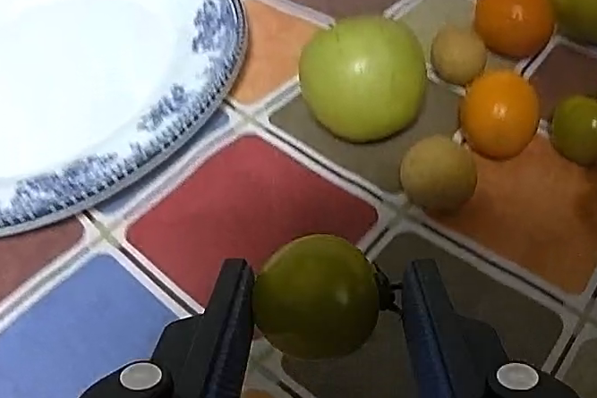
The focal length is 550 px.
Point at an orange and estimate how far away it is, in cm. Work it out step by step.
Position in the image: (500, 110)
Edges: (499, 71), (499, 158)
Size in pixels = 158 - 71 = 87 px
Physical size ≈ 3.5 cm
Distance from the camera = focal length * physical size / size in pixels = 550 * 3.5 / 87 = 22.1 cm
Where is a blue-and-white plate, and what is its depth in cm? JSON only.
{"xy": [67, 73], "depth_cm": 25.2}
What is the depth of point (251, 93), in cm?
24.4
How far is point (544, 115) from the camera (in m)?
0.236
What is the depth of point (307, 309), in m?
0.107
